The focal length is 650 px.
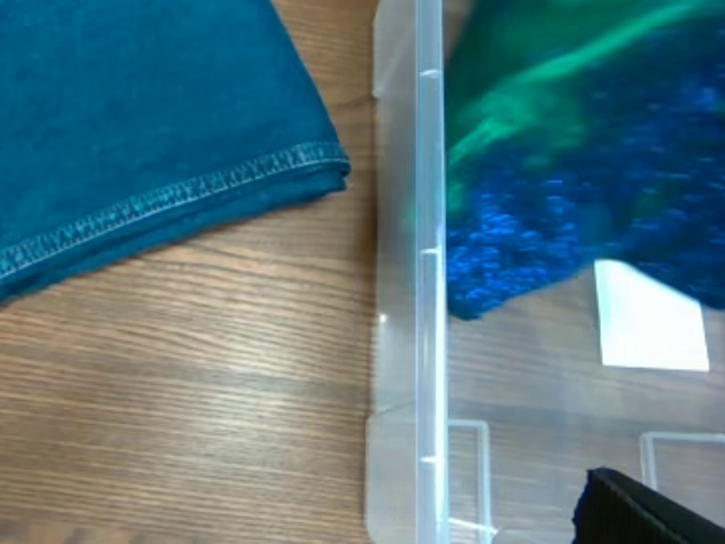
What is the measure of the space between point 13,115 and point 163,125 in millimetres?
78

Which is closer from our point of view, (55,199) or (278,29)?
(55,199)

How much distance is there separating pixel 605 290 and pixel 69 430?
1.103 ft

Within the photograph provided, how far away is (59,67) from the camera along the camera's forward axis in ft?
1.057

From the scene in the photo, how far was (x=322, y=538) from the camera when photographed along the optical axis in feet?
1.182

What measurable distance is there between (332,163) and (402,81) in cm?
5.7

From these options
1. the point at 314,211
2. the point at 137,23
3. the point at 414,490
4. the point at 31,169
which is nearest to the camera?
the point at 414,490

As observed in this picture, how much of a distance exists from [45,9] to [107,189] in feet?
0.353

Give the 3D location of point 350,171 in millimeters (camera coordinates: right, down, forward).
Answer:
(-8, -58, 380)

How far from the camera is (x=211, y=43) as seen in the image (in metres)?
0.348

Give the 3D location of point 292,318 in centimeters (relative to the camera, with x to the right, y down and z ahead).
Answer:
(-4.3, 2.7, 38.3)

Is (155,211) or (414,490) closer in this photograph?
(414,490)

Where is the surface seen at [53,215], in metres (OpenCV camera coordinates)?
(-0.154, -0.028, 0.306)

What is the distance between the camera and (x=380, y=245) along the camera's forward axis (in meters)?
0.396

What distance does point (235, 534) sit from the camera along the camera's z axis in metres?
0.347

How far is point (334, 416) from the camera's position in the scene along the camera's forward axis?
1.239 ft

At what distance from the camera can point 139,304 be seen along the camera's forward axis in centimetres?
35.9

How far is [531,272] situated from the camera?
382mm

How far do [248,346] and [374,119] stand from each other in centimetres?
17.0

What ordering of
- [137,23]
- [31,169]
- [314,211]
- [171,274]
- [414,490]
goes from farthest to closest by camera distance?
[314,211]
[171,274]
[137,23]
[31,169]
[414,490]

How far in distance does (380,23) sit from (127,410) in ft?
0.951

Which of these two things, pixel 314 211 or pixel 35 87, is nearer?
pixel 35 87

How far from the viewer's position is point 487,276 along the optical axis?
1.240 ft
